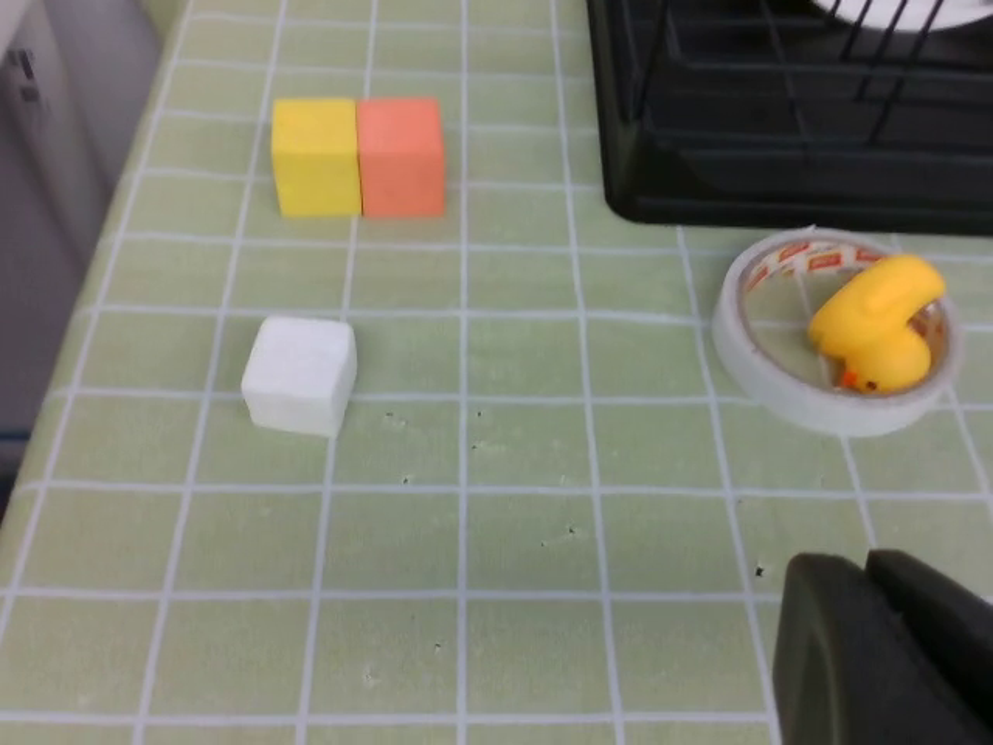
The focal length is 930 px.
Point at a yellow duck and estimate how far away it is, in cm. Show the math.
Pixel: (860, 329)
Endpoints: (842, 359), (944, 289)
Size in pixels = √((944 − 842)² + (359 − 289)²) = 124 px
Physical size ≈ 4.7 cm
Depth = focal length × physical size / size in pixels = 930 × 4.7 / 124 = 35.2 cm
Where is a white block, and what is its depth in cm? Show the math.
Pixel: (298, 379)
Endpoints: (290, 430), (308, 319)
Size in pixels = √((308 − 290)² + (430 − 319)²) = 112 px
Physical size ≈ 4.3 cm
Depth = focal length × physical size / size in pixels = 930 × 4.3 / 112 = 35.7 cm
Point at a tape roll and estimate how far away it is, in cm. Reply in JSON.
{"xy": [798, 252], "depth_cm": 41.7}
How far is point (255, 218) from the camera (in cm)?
43.6
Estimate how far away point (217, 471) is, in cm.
35.1
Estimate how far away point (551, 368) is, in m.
0.39
